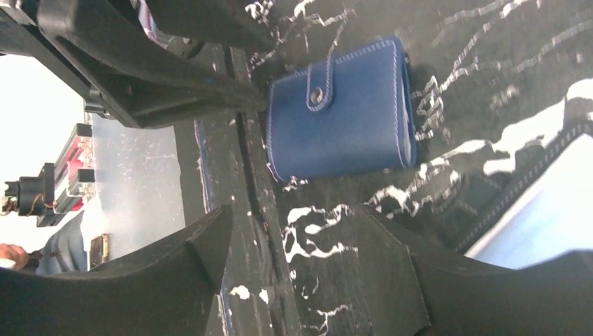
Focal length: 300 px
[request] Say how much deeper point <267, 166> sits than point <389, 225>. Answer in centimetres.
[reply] around 16.1cm
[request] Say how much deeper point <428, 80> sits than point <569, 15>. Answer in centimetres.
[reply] around 4.1cm
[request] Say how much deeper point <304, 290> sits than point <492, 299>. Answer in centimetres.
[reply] around 18.3cm
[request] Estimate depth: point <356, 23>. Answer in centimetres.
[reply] around 21.0cm
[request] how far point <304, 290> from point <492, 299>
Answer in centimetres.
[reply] around 19.8cm
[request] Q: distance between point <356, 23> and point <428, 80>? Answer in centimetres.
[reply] around 7.1cm
